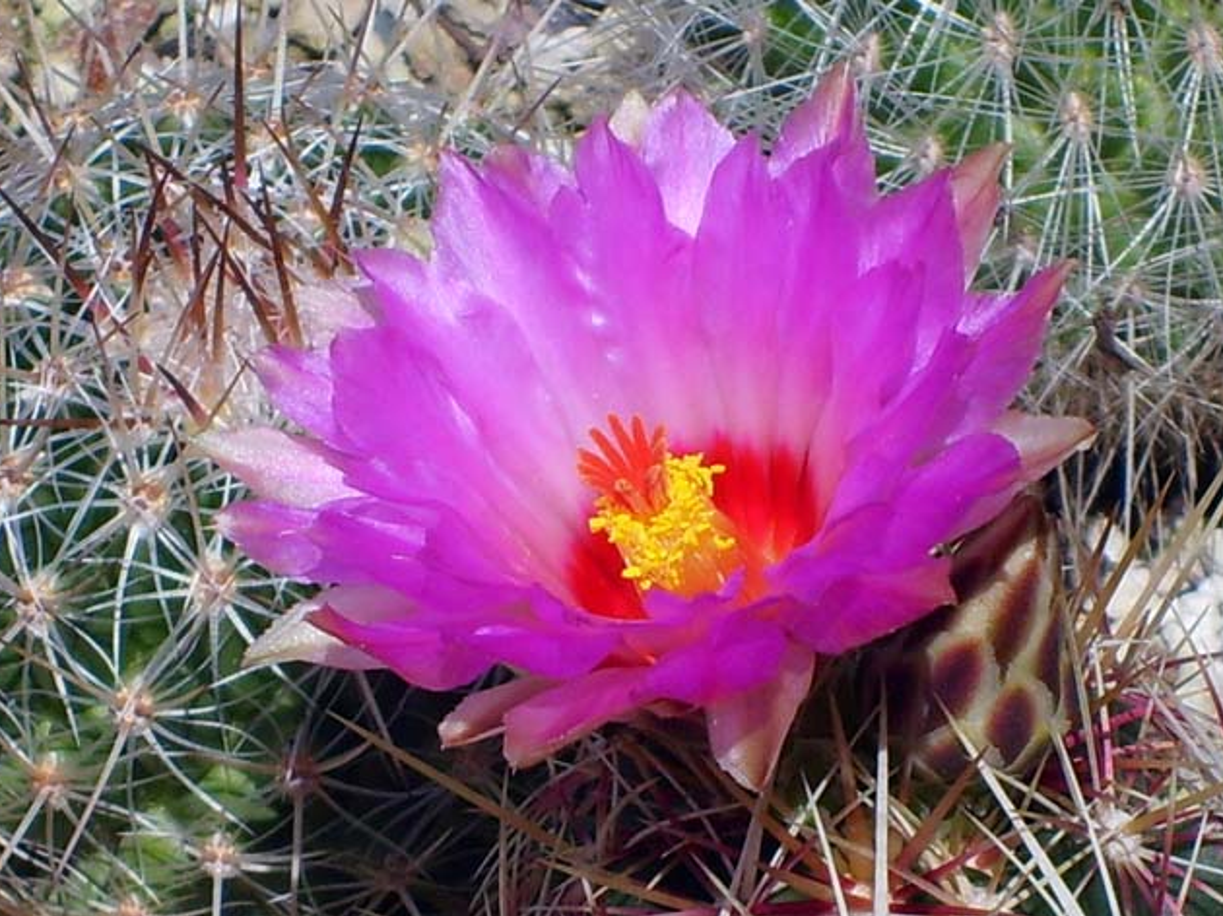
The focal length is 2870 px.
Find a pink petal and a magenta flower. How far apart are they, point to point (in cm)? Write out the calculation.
Pink petal: at (276, 464), depth ≈ 22.0 cm
Magenta flower: at (655, 429), depth ≈ 22.7 cm
Difference across the image ≈ 2.9 cm
Depth difference = 22.7 - 22.0 = 0.7 cm
Total distance = √(difference across the image² + depth difference²) = √(2.9² + 0.7²) = 3.0 cm
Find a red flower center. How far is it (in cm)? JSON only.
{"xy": [682, 517], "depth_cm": 22.2}
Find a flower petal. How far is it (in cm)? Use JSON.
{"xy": [760, 720], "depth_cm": 20.4}
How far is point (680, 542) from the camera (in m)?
0.224
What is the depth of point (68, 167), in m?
0.268
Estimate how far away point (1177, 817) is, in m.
0.225
